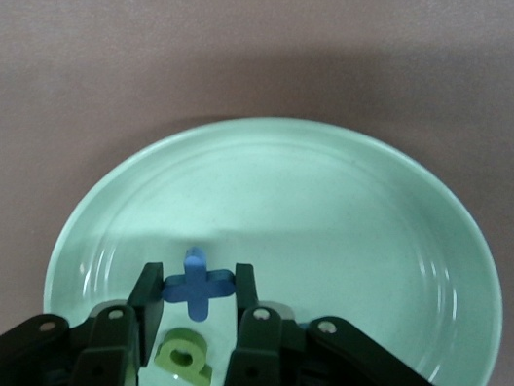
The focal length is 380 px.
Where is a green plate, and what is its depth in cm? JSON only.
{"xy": [348, 230], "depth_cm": 17.5}
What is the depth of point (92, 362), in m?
0.09
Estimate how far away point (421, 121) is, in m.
0.17
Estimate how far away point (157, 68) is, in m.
0.17
